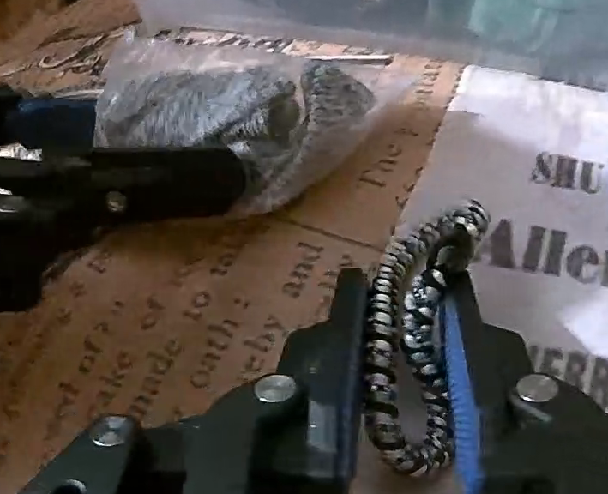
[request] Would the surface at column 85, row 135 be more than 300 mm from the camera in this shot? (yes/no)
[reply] No
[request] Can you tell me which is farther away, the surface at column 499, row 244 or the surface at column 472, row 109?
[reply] The surface at column 472, row 109
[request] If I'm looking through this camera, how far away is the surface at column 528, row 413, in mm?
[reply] 73 mm
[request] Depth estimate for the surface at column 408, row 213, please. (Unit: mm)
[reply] 155 mm
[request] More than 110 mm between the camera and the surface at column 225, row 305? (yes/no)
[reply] Yes
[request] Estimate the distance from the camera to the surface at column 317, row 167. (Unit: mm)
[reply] 158 mm
